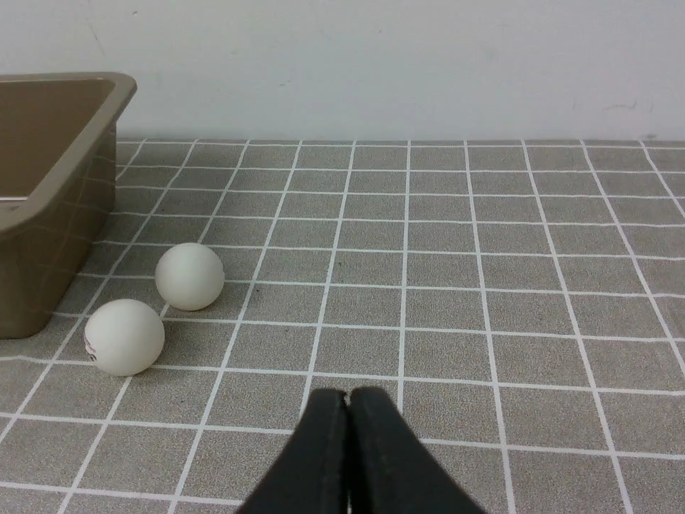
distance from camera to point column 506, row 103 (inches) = 23
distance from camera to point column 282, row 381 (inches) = 14
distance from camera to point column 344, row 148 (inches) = 23
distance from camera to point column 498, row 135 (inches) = 23
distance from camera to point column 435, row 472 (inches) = 3
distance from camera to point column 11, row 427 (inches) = 13
